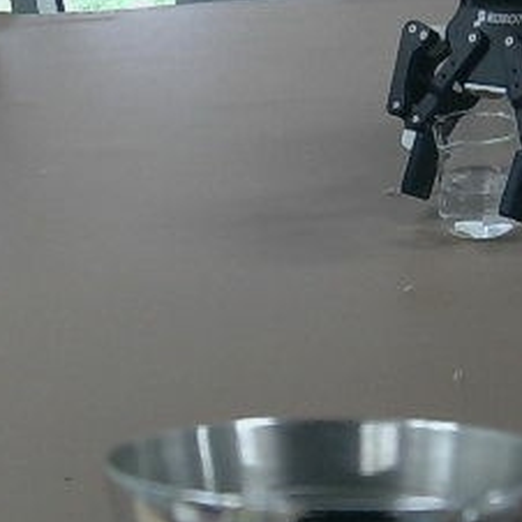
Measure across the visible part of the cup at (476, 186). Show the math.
True span ≈ 7.7 cm
Endpoints: (475, 109), (478, 239)
Apparent span = √((478 − 475)² + (239 − 109)²) = 130 px
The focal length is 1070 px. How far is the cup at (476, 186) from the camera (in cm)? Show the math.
Distance from the camera = focal length × true span ÷ apparent span = 1070 × 7.7 ÷ 130 = 63.4 cm
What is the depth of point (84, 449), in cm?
48.2
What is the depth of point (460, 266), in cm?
59.0
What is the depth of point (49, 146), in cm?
82.2
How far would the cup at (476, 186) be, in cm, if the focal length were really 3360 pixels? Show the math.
Distance from the camera = focal length × true span ÷ apparent span = 3360 × 7.7 ÷ 130 = 199.0 cm
